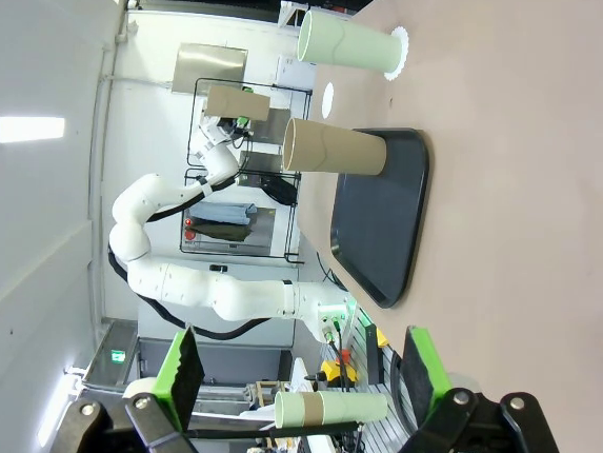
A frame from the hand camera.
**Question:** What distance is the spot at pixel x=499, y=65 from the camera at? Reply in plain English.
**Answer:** 33.8 cm.

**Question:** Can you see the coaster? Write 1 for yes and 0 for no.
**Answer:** 1

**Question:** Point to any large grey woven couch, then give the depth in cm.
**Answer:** I'd need a view that shows the large grey woven couch, and this one doesn't.

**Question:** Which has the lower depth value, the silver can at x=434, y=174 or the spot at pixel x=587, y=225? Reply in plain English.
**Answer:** No silver can in view, so I can't say.

